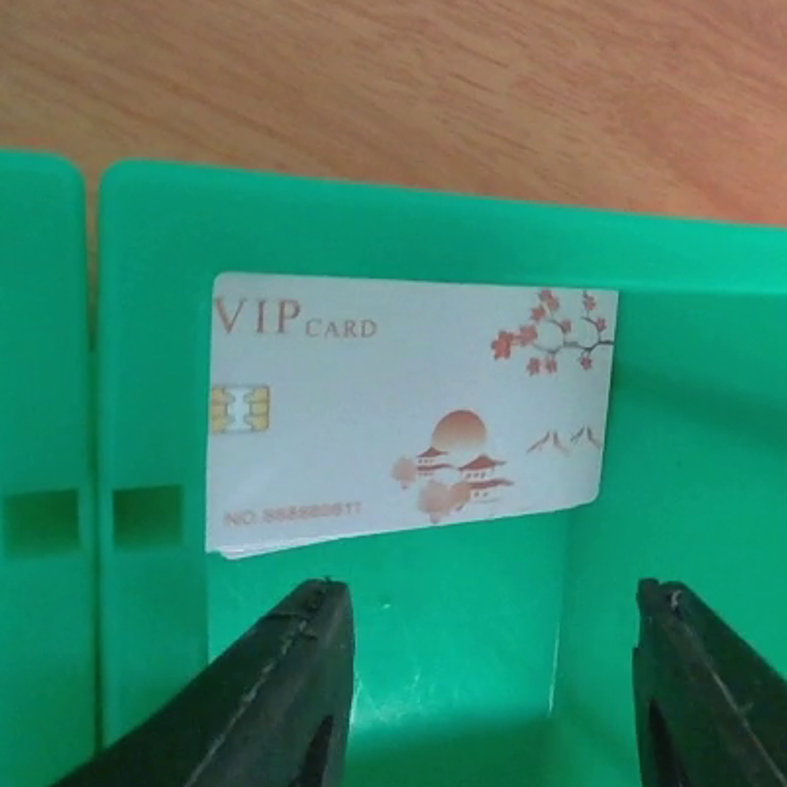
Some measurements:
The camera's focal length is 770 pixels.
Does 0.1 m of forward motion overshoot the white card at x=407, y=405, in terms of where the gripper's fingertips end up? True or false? true
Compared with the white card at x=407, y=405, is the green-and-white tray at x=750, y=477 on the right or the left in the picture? right
